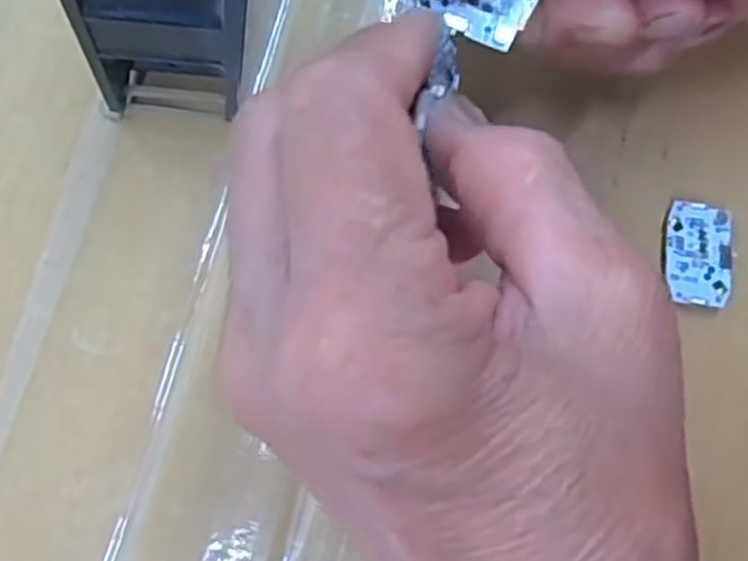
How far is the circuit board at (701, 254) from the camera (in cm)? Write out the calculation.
Opposite edges: (699, 202), (698, 308)
Physical span ≈ 3.1 cm
Span in the image = sqrt((699 - 698)^2 + (308 - 202)^2) = 106 px
Focal length ≈ 760 px
Depth = focal length * physical span / span in the image = 760 * 3.1 / 106 = 22.2 cm
